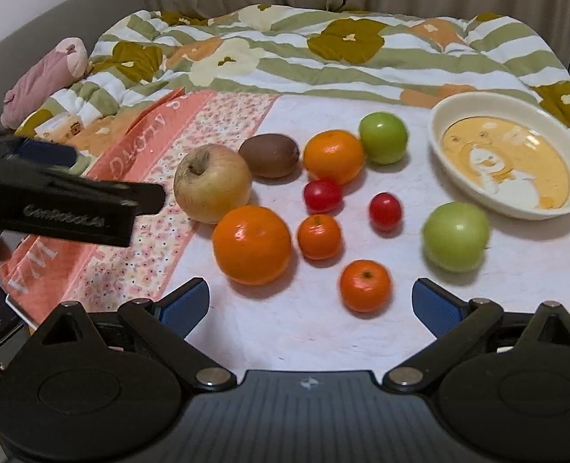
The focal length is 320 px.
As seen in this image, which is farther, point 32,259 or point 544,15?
point 544,15

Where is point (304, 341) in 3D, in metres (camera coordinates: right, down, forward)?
(0.013, 0.080, 0.228)

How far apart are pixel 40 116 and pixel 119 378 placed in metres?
1.072

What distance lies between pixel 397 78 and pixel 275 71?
0.335 m

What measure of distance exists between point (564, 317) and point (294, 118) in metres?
0.376

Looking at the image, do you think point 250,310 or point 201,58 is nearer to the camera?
point 250,310

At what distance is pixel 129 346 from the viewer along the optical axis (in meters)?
0.087

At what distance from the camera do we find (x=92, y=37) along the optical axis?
1043 mm

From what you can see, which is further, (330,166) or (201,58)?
(201,58)

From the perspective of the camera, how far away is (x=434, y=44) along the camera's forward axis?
2.577 feet

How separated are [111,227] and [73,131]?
0.899 meters

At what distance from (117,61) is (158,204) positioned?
118.6 cm

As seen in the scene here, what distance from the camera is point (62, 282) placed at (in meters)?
0.282

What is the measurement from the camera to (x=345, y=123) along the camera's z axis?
14.66 inches

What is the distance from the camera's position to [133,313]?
0.086 m

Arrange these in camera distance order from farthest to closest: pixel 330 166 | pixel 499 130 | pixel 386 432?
pixel 499 130, pixel 330 166, pixel 386 432

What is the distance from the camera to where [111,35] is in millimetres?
1047

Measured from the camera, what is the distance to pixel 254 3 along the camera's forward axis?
1.212m

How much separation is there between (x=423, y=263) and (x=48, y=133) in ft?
3.106

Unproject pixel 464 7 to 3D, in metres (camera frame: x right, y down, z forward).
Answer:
(0.729, -0.908, 0.957)

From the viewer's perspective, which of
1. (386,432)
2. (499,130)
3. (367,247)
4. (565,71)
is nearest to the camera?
(386,432)

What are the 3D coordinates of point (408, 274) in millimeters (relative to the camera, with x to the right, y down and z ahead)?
(97, 36, 246)

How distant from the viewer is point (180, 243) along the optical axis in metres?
0.299
